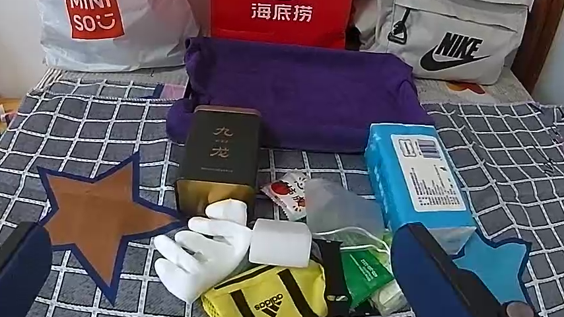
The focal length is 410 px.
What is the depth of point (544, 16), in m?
0.67
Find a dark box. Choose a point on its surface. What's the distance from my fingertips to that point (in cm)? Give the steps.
Where the fingertips would meet: at (221, 215), depth ≈ 13.1 cm
Dark box: at (220, 168), depth ≈ 39.9 cm
Ahead = object depth - fingertip depth = 39.9 - 13.1 = 26.8 cm
Right of the fingertips ≈ -0.2 cm
Down from the fingertips ≈ 2.3 cm
Distance = sqrt(ahead^2 + right^2 + down^2) = sqrt(26.8^2 + (-0.2)^2 + 2.3^2) = 26.9 cm
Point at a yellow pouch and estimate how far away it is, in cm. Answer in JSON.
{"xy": [260, 308], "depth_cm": 31.9}
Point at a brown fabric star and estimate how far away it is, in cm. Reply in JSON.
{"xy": [95, 215], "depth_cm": 41.6}
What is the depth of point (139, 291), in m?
0.35
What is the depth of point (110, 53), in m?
0.60
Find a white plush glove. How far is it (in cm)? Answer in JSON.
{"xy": [205, 251], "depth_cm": 35.5}
